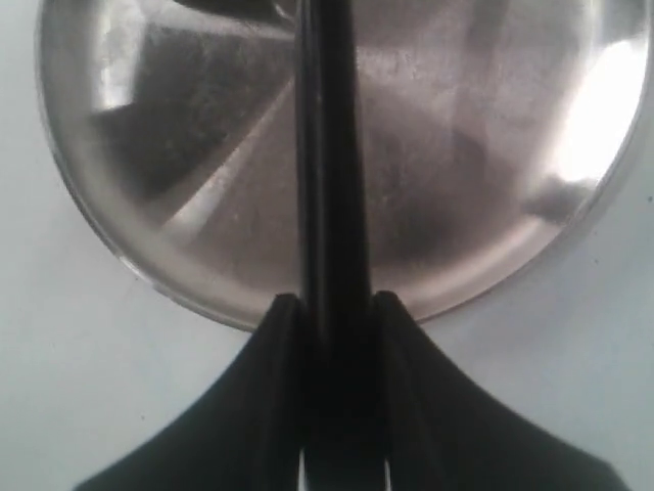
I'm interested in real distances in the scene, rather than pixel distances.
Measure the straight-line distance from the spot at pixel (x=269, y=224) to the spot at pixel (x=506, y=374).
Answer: They're about 12.3 centimetres apart.
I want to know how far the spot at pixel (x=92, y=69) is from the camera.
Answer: Close to 24.5 centimetres.
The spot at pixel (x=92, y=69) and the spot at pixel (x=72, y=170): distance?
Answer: About 5.0 centimetres apart.
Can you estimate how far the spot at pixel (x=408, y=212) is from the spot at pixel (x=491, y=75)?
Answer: Approximately 7.0 centimetres.
